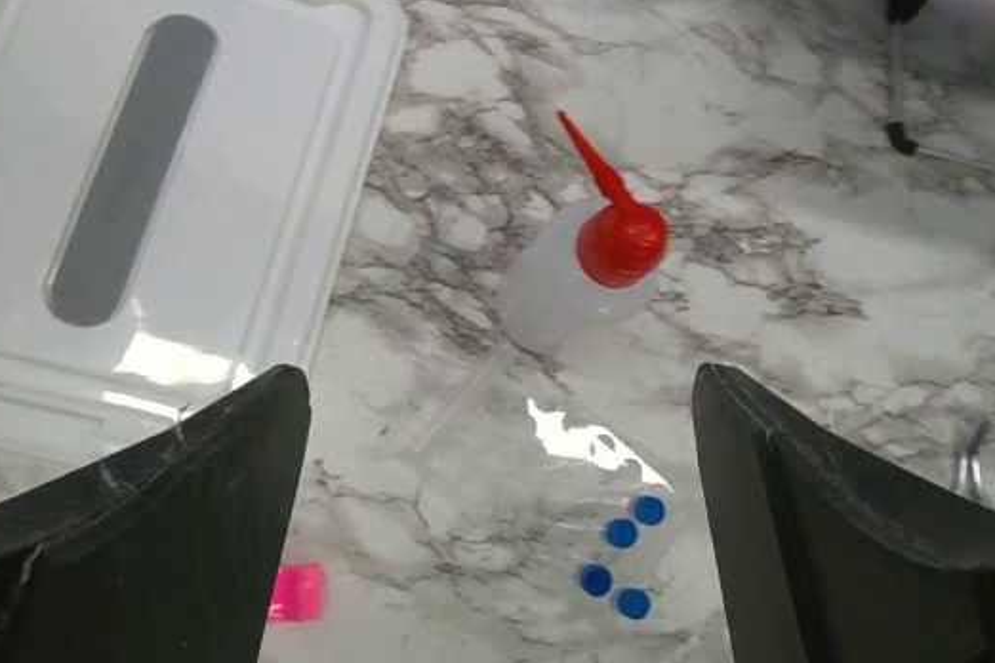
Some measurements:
To make the bottle at (580, 279)'s bounding box enclose the white lid at (84, 260) as well, do you extend it on the left or right side?

left

Listing them left to right as the camera sees them, which should I name first, the bottle at (580, 279) or the white lid at (84, 260)?

the white lid

